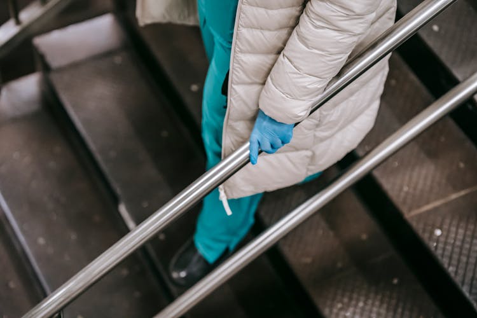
how long is the jacket cuff at (283, 105) actually, not in the image
a. 0.25 meters b. 0.06 meters c. 0.51 meters d. 0.13 meters
Answer: d
From where the camera stands, is the jacket cuff at (283, 105) or the black shoe at (190, 265) closer?
a. the black shoe b. the jacket cuff
Answer: b
How wide do my fingers need to spread to hold the blue latex glove at (268, 135)?
a. 0.04 meters b. 0.06 meters c. 0.09 meters d. 0.02 meters
Answer: c
